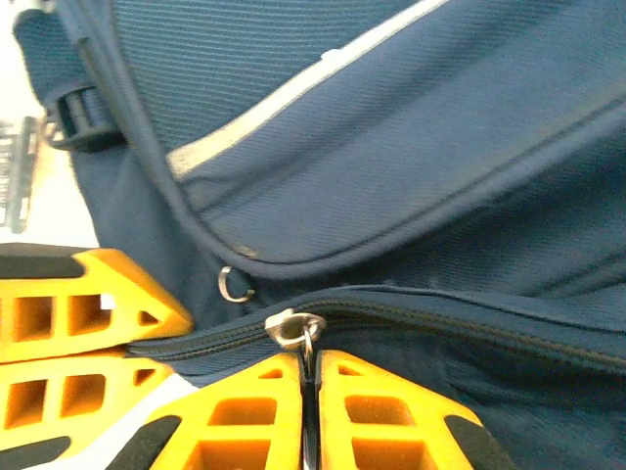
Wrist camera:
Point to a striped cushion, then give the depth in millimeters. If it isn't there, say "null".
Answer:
null
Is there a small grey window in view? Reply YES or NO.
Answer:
NO
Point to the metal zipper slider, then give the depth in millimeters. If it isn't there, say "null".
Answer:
column 291, row 328, 89 millimetres
